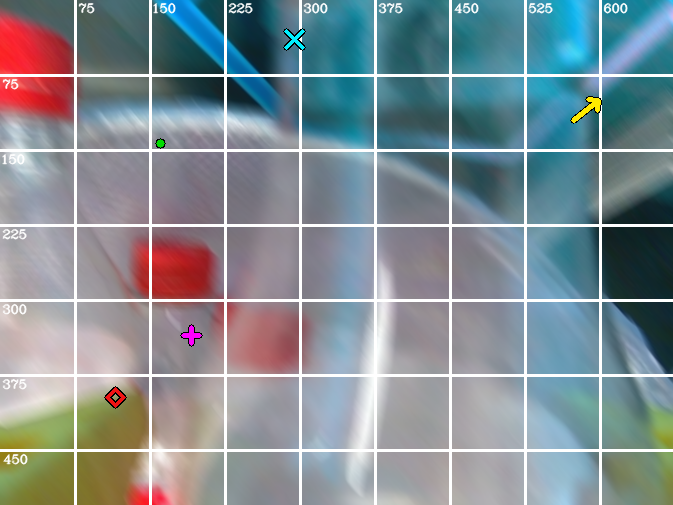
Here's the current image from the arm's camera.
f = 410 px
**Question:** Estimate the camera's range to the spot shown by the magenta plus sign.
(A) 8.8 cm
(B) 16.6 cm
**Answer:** (B)

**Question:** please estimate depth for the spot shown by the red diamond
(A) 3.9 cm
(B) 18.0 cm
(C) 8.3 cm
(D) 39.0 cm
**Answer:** (C)

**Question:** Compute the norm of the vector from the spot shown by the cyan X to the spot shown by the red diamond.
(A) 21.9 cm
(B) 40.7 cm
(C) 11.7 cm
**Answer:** (A)

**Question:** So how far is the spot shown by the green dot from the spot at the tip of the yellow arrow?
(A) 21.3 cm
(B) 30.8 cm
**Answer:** (B)

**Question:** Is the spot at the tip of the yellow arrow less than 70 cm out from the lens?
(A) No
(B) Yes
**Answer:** (B)

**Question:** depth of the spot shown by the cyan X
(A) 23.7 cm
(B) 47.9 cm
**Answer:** (A)

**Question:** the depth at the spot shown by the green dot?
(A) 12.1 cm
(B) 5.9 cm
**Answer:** (A)

